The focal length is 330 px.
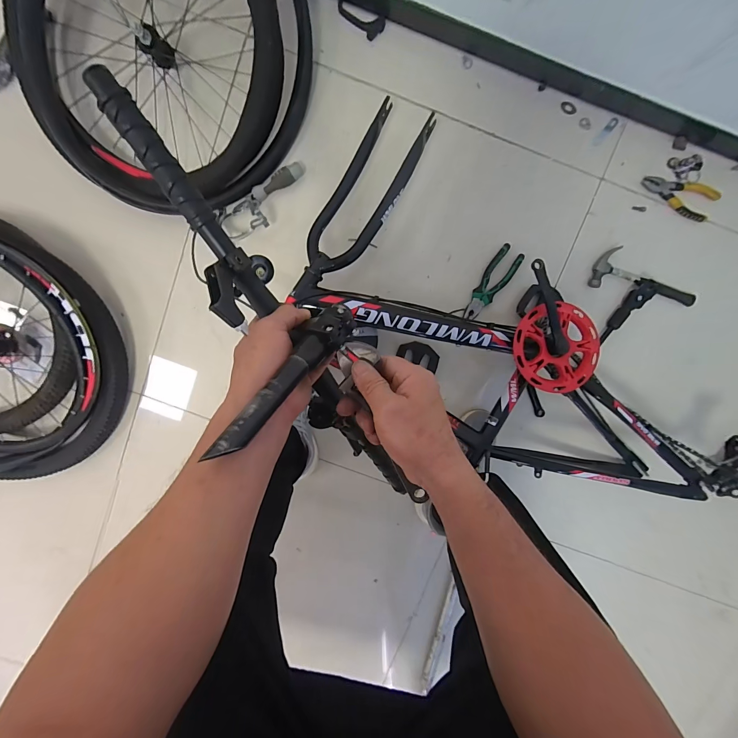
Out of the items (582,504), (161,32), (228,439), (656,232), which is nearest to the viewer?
(228,439)

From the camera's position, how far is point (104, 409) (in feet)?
2.383

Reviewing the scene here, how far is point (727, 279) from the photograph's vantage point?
72.8 centimetres

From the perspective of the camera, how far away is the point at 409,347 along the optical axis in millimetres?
742

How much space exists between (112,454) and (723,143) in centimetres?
145.0

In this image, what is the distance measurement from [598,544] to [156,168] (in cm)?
140.4

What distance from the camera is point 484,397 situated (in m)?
0.790

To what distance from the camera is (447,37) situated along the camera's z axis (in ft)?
2.137

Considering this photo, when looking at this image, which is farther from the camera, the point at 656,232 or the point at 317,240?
the point at 656,232

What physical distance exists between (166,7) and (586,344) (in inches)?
40.90

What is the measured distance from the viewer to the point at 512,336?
24.22 inches

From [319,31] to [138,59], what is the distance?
1.117ft

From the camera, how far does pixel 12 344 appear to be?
71.5 cm

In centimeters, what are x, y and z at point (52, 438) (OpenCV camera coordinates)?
(-72.4, 15.8, 75.4)

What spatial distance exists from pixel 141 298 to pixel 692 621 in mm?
1648

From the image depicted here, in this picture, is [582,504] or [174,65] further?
[582,504]

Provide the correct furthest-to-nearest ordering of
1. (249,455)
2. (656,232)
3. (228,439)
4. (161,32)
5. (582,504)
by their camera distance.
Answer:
1. (582,504)
2. (656,232)
3. (161,32)
4. (249,455)
5. (228,439)

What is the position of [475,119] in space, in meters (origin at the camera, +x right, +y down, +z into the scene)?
(0.218, -0.508, 0.673)

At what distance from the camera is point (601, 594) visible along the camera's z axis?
1.042 meters

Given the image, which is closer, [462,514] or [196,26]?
[462,514]

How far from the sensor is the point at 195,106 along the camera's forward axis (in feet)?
2.180

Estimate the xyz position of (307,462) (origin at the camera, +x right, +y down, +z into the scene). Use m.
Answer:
(-0.129, 0.194, 0.689)

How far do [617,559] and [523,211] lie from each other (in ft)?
3.503
